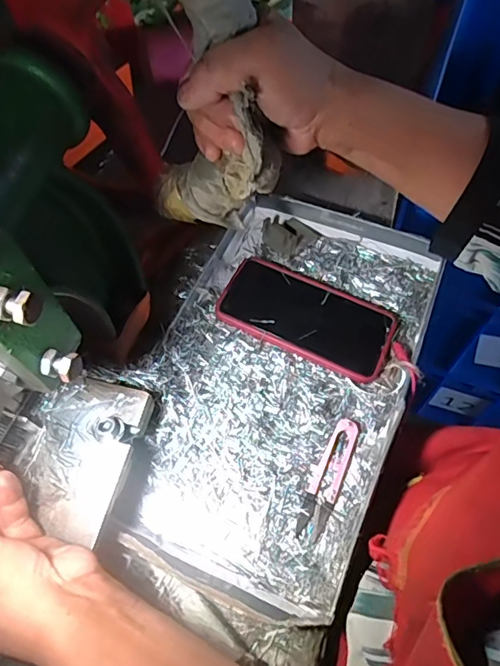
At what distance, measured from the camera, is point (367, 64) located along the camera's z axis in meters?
0.713

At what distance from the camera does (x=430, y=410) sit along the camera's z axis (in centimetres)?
110.0

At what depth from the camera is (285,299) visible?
47.0cm

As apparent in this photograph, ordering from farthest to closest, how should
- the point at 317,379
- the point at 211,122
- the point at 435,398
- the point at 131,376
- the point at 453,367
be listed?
1. the point at 435,398
2. the point at 453,367
3. the point at 317,379
4. the point at 131,376
5. the point at 211,122

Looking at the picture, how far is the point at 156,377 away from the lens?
406 mm

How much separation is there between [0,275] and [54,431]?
183 millimetres

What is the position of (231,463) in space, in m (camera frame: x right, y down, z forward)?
(-0.015, 0.109, 0.412)

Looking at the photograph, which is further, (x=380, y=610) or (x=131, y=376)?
(x=131, y=376)

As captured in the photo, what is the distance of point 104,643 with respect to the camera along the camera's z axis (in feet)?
0.822

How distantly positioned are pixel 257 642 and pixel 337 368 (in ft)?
0.729

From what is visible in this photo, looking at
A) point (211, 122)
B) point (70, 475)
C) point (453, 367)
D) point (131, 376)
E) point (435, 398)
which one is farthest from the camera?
point (435, 398)

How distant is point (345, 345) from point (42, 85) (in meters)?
0.306

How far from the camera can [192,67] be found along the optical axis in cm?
27.3

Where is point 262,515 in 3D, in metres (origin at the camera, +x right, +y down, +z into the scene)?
(0.010, 0.146, 0.394)

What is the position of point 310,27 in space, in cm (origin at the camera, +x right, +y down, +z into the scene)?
(9.1, -45.5, 73.3)

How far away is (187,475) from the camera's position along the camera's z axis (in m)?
0.409

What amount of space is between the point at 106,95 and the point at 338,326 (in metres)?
0.268

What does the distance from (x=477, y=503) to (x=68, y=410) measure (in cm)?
28.2

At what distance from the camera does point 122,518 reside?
39.2cm

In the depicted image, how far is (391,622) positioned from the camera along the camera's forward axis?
0.992ft

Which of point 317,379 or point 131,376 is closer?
point 131,376

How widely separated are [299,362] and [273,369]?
0.091 ft

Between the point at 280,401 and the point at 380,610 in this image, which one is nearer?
the point at 380,610
